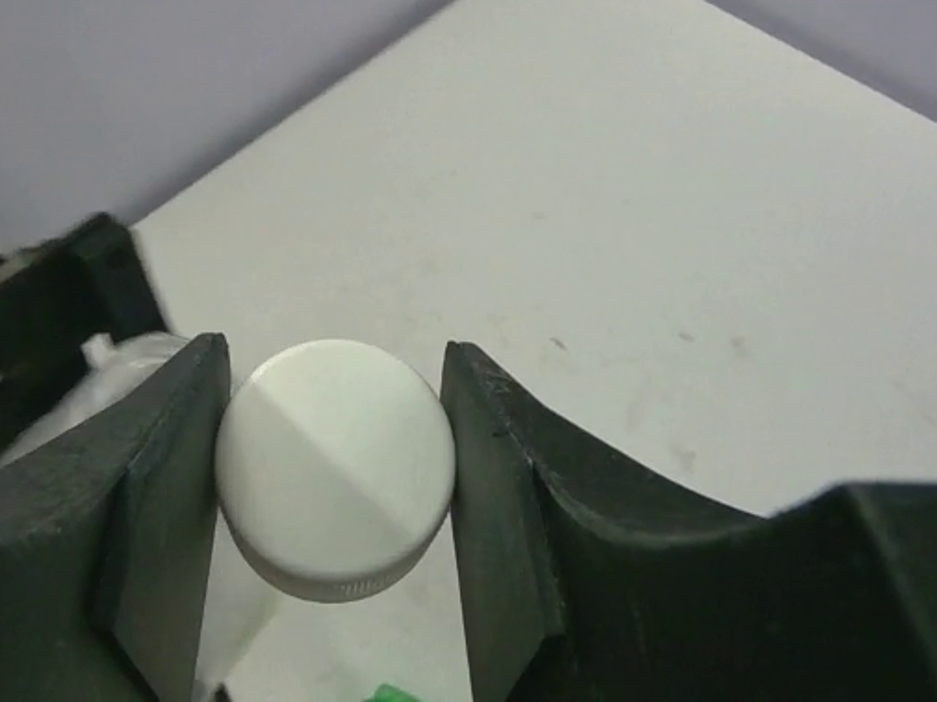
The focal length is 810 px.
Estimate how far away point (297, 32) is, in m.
0.820
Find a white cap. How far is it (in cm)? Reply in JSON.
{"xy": [336, 442], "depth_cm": 12.9}
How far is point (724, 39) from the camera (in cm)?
75.0
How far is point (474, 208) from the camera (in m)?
0.727
